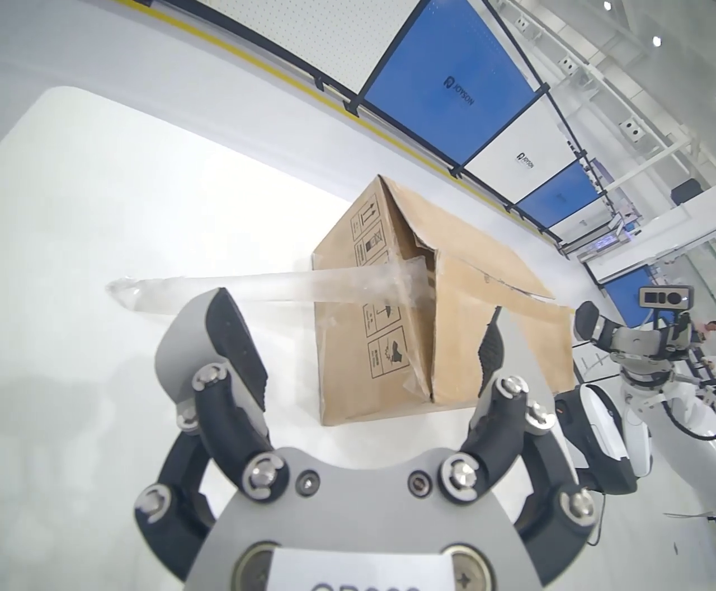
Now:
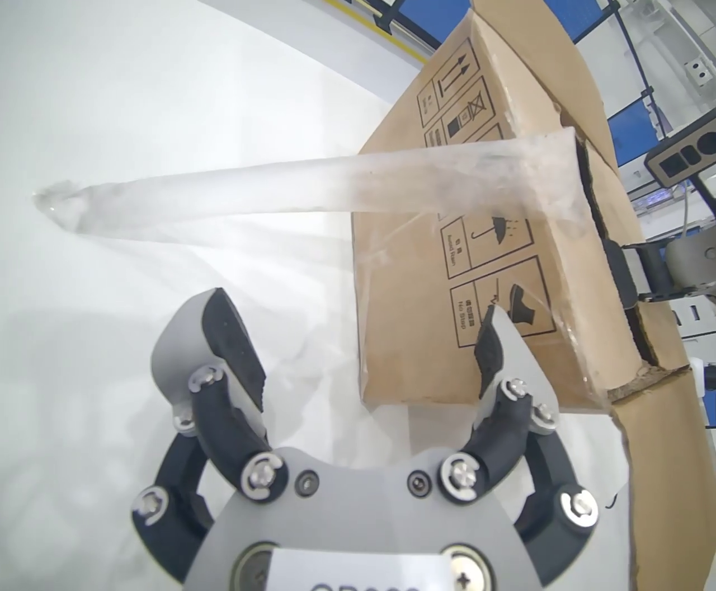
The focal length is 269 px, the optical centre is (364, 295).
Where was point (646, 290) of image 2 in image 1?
hidden
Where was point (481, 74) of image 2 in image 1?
[380, 219]
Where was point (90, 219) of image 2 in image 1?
[143, 302]
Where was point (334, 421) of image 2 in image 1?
[301, 438]
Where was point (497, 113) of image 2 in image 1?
[387, 245]
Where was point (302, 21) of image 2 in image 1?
[281, 108]
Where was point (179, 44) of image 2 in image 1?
[194, 177]
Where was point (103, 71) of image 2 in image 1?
[145, 201]
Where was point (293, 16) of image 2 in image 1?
[273, 104]
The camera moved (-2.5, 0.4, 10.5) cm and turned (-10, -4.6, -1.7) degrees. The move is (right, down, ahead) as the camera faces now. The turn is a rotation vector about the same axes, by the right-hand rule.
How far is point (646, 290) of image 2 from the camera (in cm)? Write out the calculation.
Same point in image 1: hidden, so can't triangulate
Depth ≈ 19.7 cm
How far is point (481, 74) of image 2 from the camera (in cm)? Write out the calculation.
Same point in image 1: (380, 219)
Lens distortion: too large to triangulate
Depth ≈ 14.4 cm
